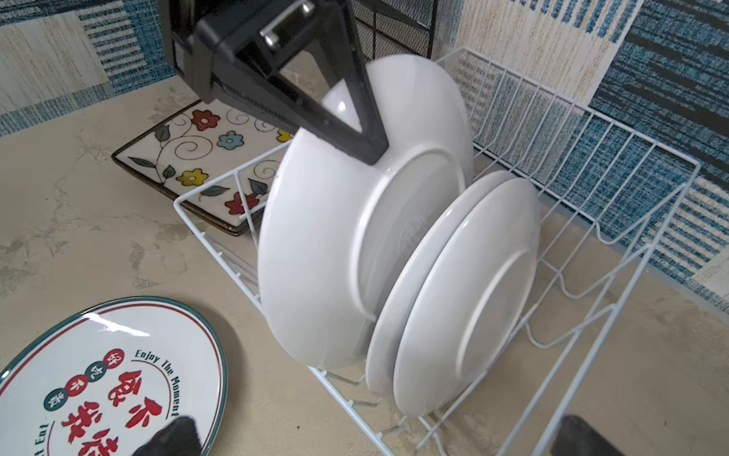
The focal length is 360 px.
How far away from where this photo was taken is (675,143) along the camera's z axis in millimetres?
409

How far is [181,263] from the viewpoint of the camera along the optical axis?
1.434 feet

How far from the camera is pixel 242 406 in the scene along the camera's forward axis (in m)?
0.34

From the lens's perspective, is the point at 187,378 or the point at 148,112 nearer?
the point at 187,378

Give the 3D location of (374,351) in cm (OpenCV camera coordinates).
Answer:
(0.6, 6.7, 21.3)

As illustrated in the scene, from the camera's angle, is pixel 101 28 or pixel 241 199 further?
pixel 101 28

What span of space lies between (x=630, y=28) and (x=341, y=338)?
0.44 m

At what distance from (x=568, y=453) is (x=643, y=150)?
0.47 meters

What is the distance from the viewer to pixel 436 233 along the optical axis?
228 millimetres

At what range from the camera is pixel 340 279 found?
19.8 cm

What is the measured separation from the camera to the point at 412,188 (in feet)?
0.71

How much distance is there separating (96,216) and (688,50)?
0.70 metres

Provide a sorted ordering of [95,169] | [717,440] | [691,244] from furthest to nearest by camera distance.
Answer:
[95,169] → [691,244] → [717,440]

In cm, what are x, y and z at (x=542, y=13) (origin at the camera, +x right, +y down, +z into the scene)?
(22.4, -25.0, 45.4)

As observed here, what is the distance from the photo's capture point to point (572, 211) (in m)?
0.52

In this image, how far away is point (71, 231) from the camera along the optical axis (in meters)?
0.46

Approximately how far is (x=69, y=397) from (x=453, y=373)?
344mm

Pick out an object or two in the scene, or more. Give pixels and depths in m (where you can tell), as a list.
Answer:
- dish rack (648, 251)
- round plate (324, 261): 0.190 m
